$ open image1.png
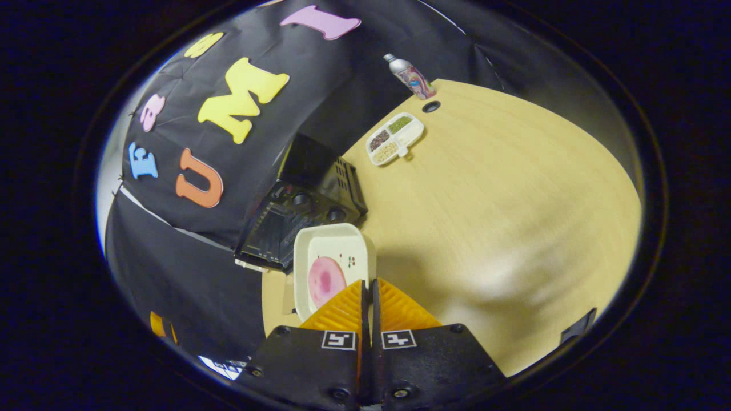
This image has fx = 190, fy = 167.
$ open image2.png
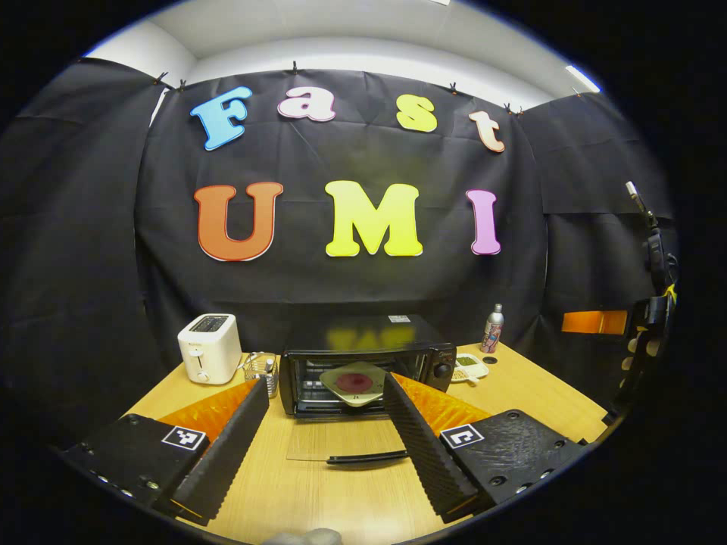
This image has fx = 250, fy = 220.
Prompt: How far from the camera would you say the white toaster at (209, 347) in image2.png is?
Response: 42.8 cm

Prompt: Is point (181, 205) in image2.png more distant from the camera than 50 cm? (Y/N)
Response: Y

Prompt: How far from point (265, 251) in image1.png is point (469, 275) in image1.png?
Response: 49.1 cm

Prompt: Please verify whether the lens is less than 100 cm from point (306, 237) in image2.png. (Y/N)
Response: Y

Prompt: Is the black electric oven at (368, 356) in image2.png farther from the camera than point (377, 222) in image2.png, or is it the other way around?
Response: Point (377, 222) in image2.png

